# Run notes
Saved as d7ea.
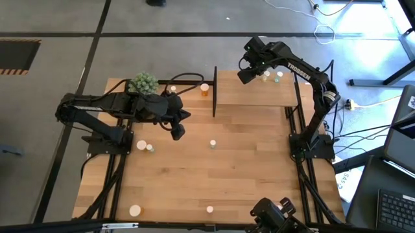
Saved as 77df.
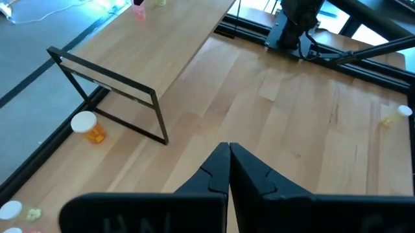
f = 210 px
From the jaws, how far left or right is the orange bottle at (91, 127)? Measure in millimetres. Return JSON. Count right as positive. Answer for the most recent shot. {"right_mm": -237}
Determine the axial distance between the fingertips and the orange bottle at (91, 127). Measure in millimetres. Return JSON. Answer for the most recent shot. {"answer_mm": 275}
